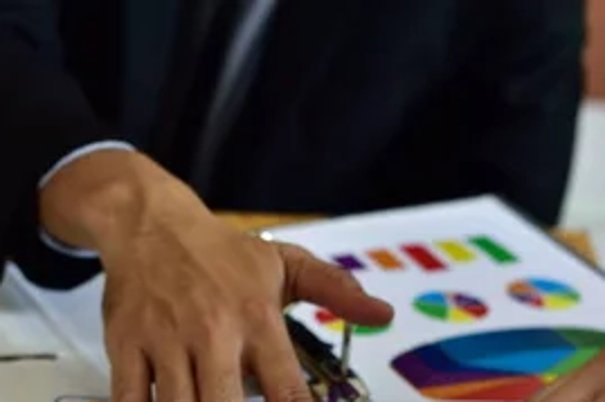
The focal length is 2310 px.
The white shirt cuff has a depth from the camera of 1.059 meters.
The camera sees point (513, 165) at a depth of 1.301 meters.
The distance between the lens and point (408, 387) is 0.976 meters.
